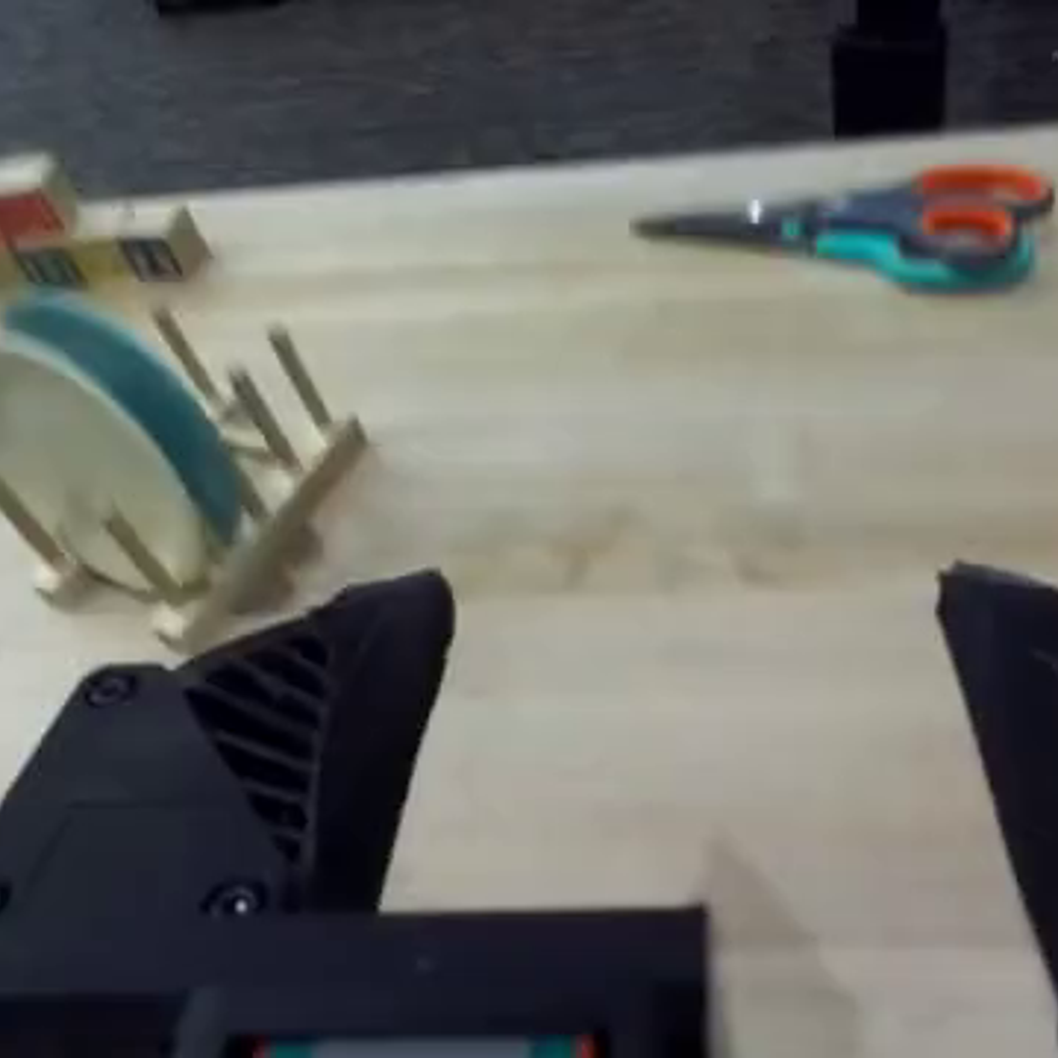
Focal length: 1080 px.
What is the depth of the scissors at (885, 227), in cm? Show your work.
Actual size ≈ 20.3 cm
Endpoints: (636, 227), (1030, 227)
Size in pixels = 1030 - 636 = 394 px
Distance from the camera = focal length · actual size / size in pixels = 1080 · 20.3 / 394 = 55.6 cm
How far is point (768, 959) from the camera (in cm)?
32.9
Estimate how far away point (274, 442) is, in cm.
45.4
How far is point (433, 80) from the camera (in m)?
2.68
